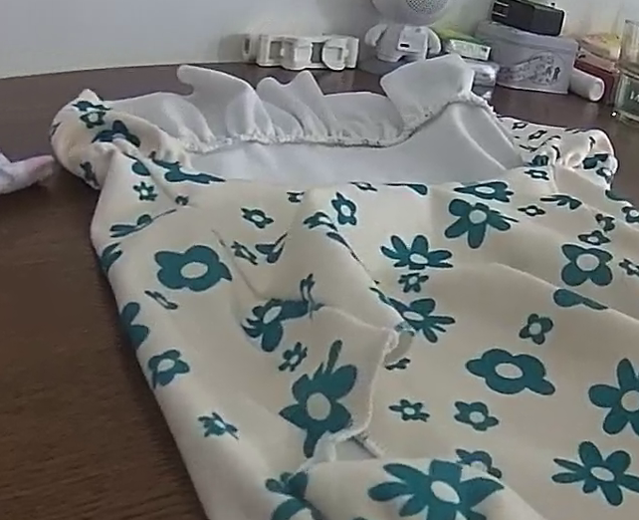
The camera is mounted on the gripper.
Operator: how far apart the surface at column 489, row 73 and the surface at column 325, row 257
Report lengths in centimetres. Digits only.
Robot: 52.5
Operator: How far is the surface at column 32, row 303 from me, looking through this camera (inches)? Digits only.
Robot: 10.7
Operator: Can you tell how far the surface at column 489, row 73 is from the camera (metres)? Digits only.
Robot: 0.742
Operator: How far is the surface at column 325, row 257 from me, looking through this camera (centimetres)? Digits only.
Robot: 28.6
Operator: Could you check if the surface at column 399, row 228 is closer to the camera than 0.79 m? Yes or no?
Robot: Yes
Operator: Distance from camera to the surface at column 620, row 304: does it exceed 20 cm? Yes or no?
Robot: Yes
